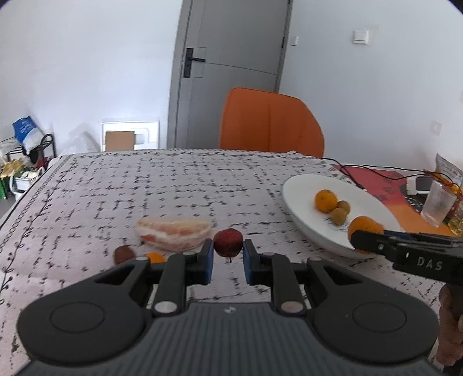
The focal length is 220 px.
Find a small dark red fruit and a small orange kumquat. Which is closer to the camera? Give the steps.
Small dark red fruit: at (228, 242), depth ≈ 14.2 cm
Small orange kumquat: at (155, 256), depth ≈ 18.6 cm
Comparison: 14.2 < 18.6
Closer: small dark red fruit
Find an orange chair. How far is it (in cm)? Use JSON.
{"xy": [270, 123], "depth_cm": 80.5}
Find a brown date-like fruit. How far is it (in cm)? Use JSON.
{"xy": [124, 254], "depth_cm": 18.2}
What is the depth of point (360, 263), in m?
0.23
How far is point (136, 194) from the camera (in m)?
0.30
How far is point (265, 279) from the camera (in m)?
0.10
